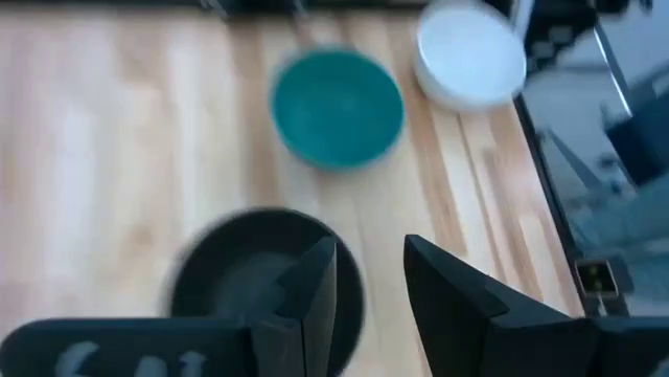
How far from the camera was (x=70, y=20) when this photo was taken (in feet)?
1.356

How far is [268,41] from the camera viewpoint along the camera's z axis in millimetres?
459

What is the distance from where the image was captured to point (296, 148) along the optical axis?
35.3cm

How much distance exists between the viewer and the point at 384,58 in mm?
488

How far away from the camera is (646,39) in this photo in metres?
1.881

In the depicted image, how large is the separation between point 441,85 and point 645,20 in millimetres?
2387

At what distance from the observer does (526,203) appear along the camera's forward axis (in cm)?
46.0

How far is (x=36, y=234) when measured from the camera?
0.339m

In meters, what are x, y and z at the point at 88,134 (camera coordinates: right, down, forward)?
(-0.281, -0.064, 0.377)

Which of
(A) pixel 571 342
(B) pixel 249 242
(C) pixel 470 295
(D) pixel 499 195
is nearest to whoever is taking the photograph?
(A) pixel 571 342

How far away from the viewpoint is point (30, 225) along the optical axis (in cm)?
34.0

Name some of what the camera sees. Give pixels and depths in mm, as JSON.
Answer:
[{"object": "top black bowl", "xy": [251, 278], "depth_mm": 321}]

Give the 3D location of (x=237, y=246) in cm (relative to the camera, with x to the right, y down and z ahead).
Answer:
(-9.2, 5.0, 31.1)

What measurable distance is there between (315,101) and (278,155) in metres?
0.083

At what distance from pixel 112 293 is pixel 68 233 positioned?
0.079 m

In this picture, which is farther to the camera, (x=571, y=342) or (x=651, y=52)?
(x=651, y=52)

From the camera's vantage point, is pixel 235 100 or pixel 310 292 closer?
pixel 310 292

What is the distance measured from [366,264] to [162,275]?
22.0cm
